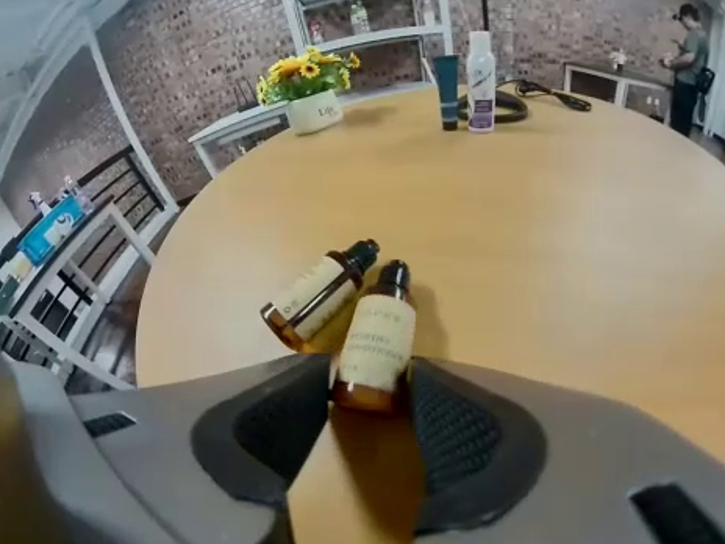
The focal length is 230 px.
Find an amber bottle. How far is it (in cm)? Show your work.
Pixel: (375, 344)
Edge pixels: (350, 326), (412, 348)
Apparent size = √((412 - 350)² + (348 - 326)²) = 66 px
Actual size ≈ 3.1 cm
Distance from the camera = focal length × actual size / apparent size = 230 × 3.1 / 66 = 10.8 cm
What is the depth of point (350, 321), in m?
0.140
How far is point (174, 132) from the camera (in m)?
2.000
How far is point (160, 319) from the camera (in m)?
0.166
